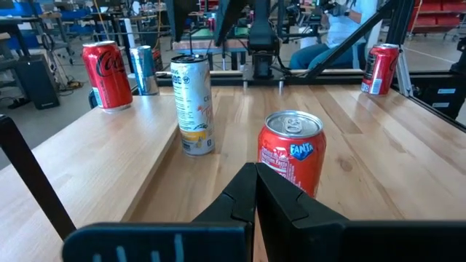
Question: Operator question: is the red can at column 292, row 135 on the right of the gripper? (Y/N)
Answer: Y

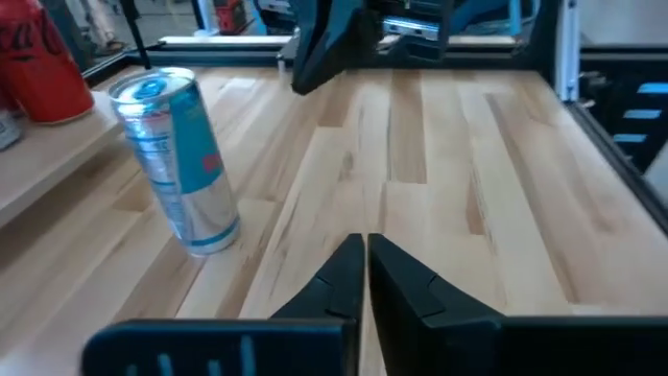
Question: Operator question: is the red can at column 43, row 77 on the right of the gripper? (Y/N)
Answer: N

